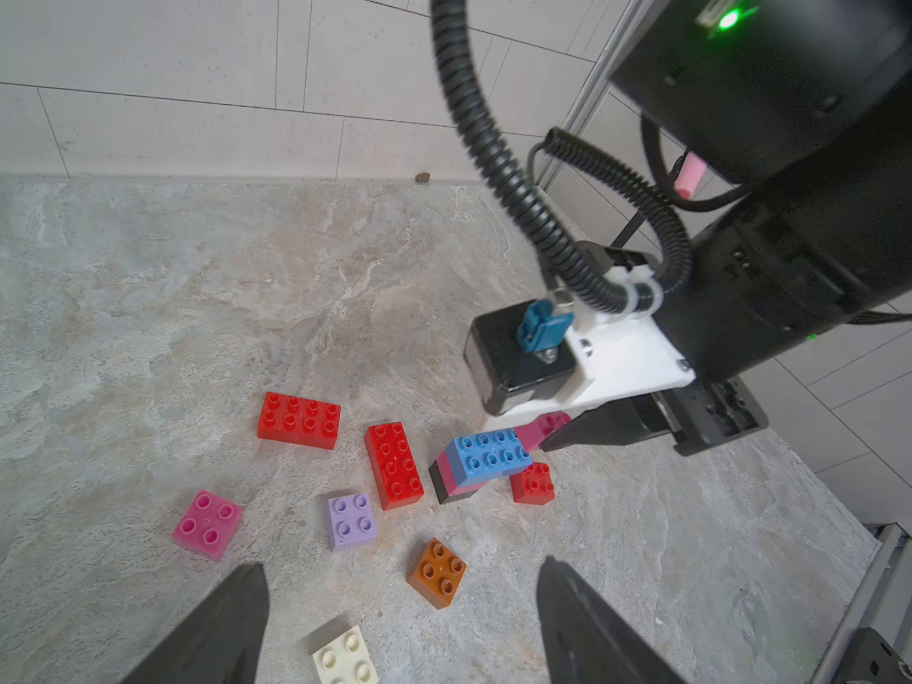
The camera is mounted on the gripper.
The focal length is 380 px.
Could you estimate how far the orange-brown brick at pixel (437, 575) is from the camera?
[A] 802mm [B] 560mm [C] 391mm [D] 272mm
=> D
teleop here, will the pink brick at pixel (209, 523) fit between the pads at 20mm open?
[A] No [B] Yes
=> A
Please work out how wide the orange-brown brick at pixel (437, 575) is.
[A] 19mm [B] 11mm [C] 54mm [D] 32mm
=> D
